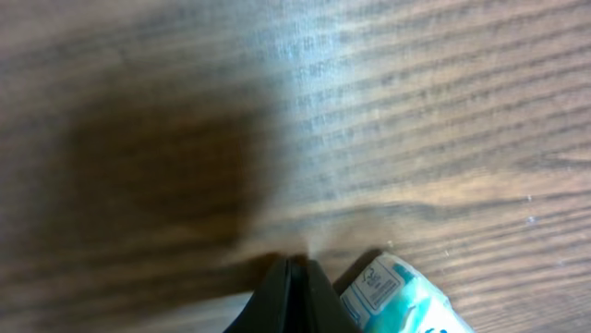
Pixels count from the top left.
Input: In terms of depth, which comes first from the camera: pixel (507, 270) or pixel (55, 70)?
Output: Pixel (55, 70).
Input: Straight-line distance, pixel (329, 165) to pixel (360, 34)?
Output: Around 41 mm.
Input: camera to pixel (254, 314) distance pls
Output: Around 60 mm.
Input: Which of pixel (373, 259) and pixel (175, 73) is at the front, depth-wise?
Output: Pixel (175, 73).
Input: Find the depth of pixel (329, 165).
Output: Around 96 mm.
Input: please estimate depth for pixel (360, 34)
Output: Around 91 mm.
